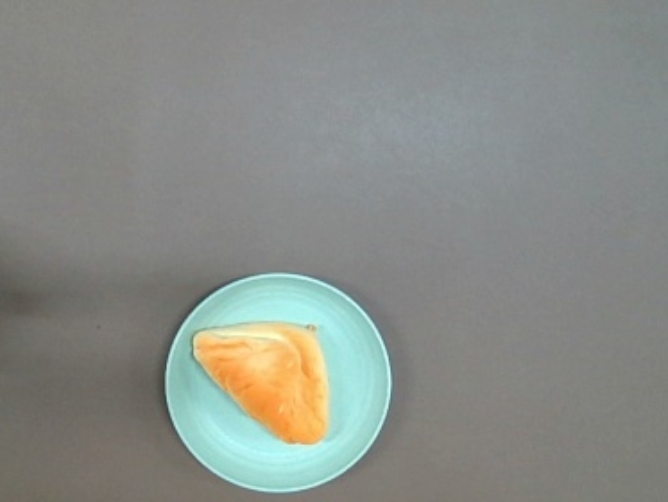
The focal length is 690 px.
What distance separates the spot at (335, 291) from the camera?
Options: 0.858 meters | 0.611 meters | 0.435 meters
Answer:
0.611 meters
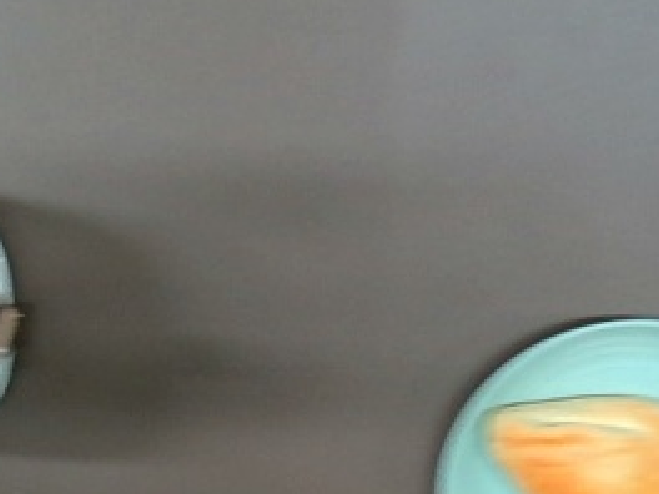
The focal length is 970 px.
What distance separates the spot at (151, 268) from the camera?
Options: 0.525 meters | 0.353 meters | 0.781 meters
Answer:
0.525 meters
